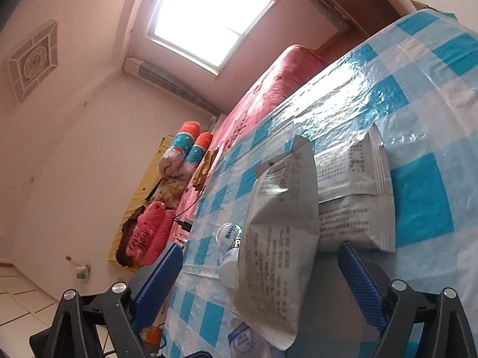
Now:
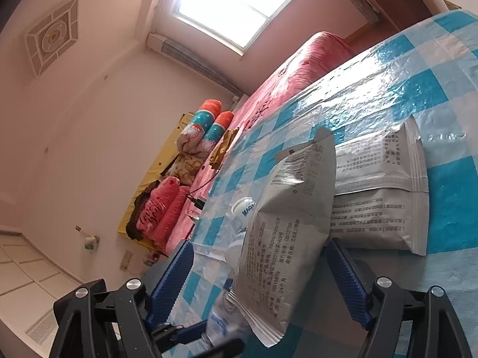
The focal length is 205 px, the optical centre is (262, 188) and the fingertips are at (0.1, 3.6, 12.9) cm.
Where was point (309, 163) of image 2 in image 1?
[291, 170]
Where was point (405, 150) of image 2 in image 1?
[369, 157]
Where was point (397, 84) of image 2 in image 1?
[362, 93]
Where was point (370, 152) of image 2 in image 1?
[336, 163]
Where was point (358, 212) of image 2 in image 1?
[328, 219]
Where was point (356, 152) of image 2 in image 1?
[324, 165]
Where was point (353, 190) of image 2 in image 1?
[323, 200]
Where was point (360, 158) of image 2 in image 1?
[328, 170]
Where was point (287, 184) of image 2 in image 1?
[273, 194]
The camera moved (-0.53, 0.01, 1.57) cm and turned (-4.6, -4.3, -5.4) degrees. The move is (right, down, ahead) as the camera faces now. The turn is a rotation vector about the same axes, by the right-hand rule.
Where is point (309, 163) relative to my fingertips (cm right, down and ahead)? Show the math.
Same point in image 1: (291, 170)
Lens distortion: small
Without the rotation = (291, 170) rotated by (4.6, 4.3, 5.4) degrees = (310, 157)
Shift in y = 157 - 163 = -6 px, too small to triangulate
Depth ≈ 11.8 cm
Right of the camera = (x - centre x) * depth / focal length = (309 - 262) * 11.8 / 205 = 2.7 cm
Down from the camera = (y - centre y) * depth / focal length = (163 - 188) * 11.8 / 205 = -1.4 cm
From the fingertips = (right, down, depth) - fingertips = (2.7, -1.4, 11.8) - (0.1, 3.6, 12.9) = (2.6, -5.0, -1.1) cm
Between the fingers? no
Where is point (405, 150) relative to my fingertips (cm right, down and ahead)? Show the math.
Same point in image 1: (369, 157)
Lens distortion: too large to triangulate
Depth ≈ 11.0 cm
Right of the camera ≈ 9.6 cm
Down from the camera ≈ -2.5 cm
From the fingertips = (right, down, depth) - fingertips = (9.6, -2.5, 11.0) - (0.1, 3.6, 12.9) = (9.5, -6.1, -1.9) cm
Between the fingers? no
